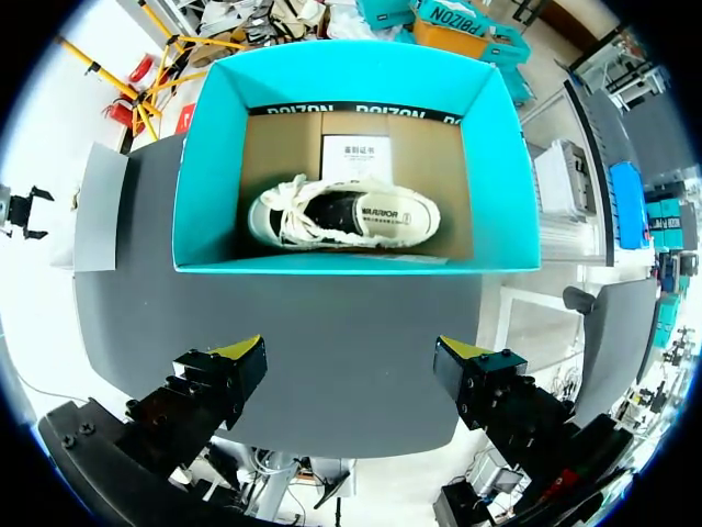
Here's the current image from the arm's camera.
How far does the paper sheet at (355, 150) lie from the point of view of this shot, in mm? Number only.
345
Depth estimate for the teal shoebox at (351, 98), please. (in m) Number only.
0.302
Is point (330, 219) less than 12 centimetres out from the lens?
no
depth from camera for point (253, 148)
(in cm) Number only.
33.8
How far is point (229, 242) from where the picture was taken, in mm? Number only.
318
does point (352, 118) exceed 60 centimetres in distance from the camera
no
